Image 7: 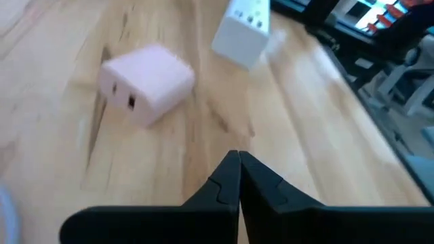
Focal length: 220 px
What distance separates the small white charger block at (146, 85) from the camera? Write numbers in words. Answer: Fourteen centimetres
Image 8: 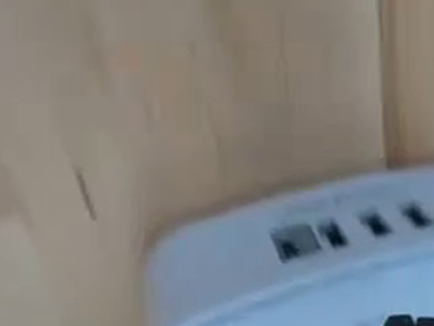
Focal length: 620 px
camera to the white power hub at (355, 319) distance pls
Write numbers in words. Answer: Sixteen centimetres
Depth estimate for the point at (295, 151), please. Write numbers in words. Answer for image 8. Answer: Eighteen centimetres
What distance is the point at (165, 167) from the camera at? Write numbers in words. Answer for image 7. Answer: Thirteen centimetres
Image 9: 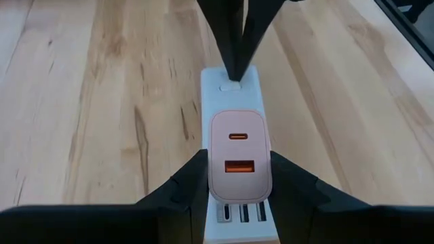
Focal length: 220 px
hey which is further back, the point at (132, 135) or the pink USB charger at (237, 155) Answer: The point at (132, 135)
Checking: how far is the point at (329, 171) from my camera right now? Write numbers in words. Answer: Eighteen centimetres
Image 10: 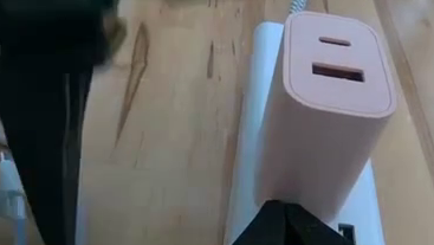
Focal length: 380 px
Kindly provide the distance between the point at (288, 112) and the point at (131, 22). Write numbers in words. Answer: Nineteen centimetres
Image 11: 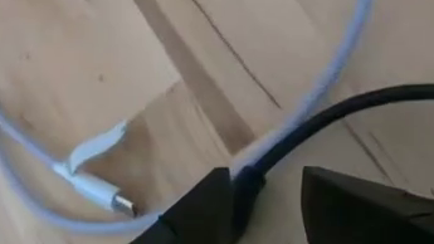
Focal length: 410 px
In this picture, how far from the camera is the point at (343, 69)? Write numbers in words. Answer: Twelve centimetres
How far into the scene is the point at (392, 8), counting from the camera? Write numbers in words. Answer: Twelve centimetres
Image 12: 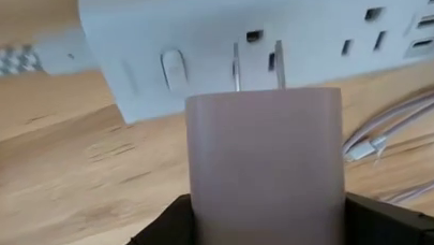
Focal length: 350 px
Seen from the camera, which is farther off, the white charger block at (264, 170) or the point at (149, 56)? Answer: The point at (149, 56)
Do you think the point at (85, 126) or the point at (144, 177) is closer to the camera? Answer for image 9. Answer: The point at (144, 177)
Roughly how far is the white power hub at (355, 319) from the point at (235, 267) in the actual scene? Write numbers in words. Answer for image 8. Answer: Three centimetres
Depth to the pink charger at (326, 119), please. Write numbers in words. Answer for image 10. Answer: Nine centimetres
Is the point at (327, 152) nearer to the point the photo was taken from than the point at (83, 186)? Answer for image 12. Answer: Yes
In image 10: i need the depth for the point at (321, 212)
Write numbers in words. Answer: Ten centimetres
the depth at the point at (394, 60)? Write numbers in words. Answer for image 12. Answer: Fourteen centimetres
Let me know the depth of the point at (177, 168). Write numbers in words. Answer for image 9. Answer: Nineteen centimetres
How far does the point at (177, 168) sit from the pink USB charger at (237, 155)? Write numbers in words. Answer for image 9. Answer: Eleven centimetres
